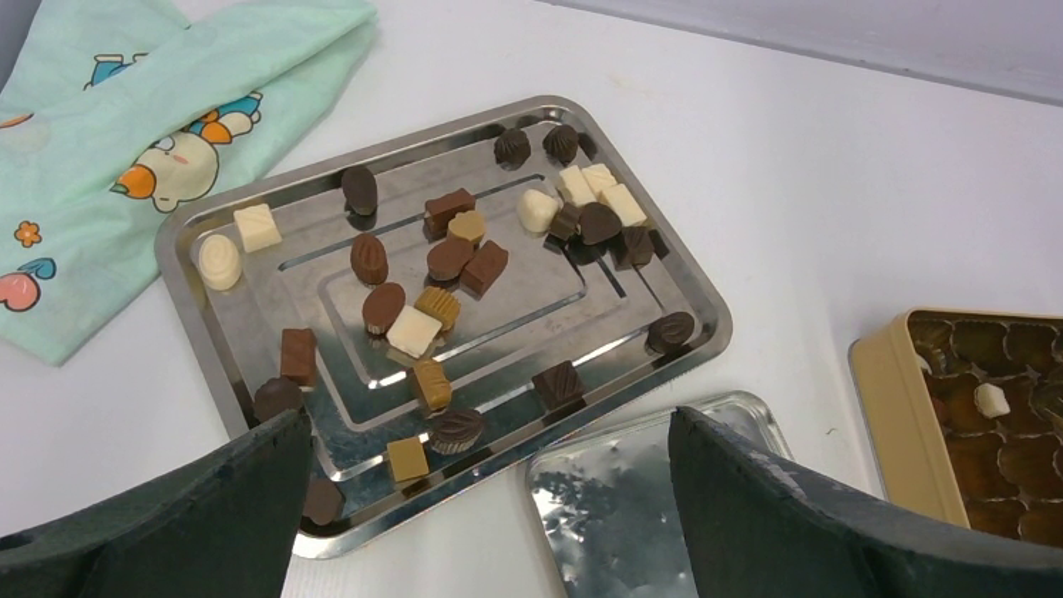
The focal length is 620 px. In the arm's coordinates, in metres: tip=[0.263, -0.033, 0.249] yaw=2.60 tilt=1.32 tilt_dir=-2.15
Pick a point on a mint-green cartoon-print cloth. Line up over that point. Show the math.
Mint-green cartoon-print cloth: pixel (23, 217)
Going straight down, the gripper lands at: (433, 545)
Gap right in the picture ≈ -0.260 m
Gap up in the picture ≈ 0.186 m
Picture right, in the arm's axes = (cos(yaw), sin(yaw)) = (cos(2.60), sin(2.60)) = (-0.857, 0.516)
Picture up, in the arm's axes = (-sin(yaw), cos(yaw)) = (-0.516, -0.857)
Move = gap right × picture right + gap up × picture up = -0.260 × (-0.857, 0.516) + 0.186 × (-0.516, -0.857) = (0.127, -0.294) m
New position = tip + move = (0.263, -0.033) + (0.127, -0.294) = (0.390, -0.327) m
Length of the move = √(0.127² + (-0.294)²) = 0.320 m
Already lined up (within 0.02 m)? 0.320 ≥ 0.02, so no
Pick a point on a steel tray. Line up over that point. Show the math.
Steel tray: pixel (568, 306)
Going straight down, the gripper lands at: (433, 545)
Gap right in the picture ≈ 0.092 m
Gap up in the picture ≈ 0.166 m
Picture right, in the arm's axes = (cos(yaw), sin(yaw)) = (cos(2.60), sin(2.60)) = (-0.857, 0.516)
Picture up, in the arm's axes = (-sin(yaw), cos(yaw)) = (-0.516, -0.857)
Move = gap right × picture right + gap up × picture up = 0.092 × (-0.857, 0.516) + 0.166 × (-0.516, -0.857) = (-0.165, -0.095) m
New position = tip + move = (0.263, -0.033) + (-0.165, -0.095) = (0.098, -0.128) m
Length of the move = √((-0.165)² + (-0.095)²) = 0.190 m
Already lined up (within 0.02 m)? 0.190 ≥ 0.02, so no
